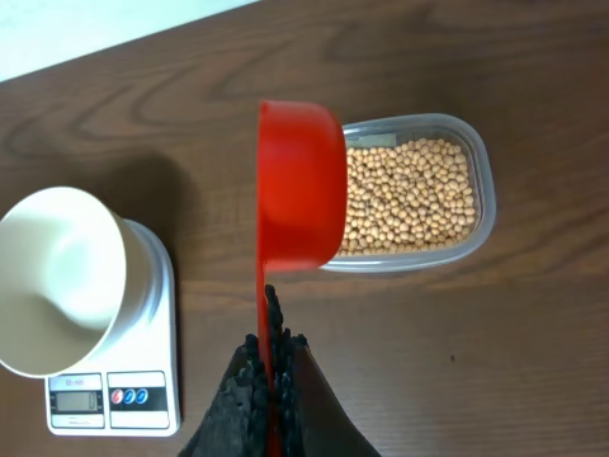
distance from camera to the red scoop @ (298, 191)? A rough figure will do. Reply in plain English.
From where the picture was taken, the red scoop @ (298, 191) is about 0.10 metres away.

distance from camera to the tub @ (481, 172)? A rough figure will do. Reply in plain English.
From where the picture was taken, the tub @ (481, 172) is about 0.32 metres away.

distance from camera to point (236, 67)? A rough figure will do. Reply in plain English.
From where the picture was taken, point (236, 67) is about 0.46 metres away.

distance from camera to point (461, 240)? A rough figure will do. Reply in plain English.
From where the picture was taken, point (461, 240) is about 0.32 metres away.

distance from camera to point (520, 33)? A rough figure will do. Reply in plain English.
From where the picture was taken, point (520, 33) is about 0.41 metres away.

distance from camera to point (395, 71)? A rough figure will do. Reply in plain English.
From where the picture was taken, point (395, 71) is about 0.43 metres away.

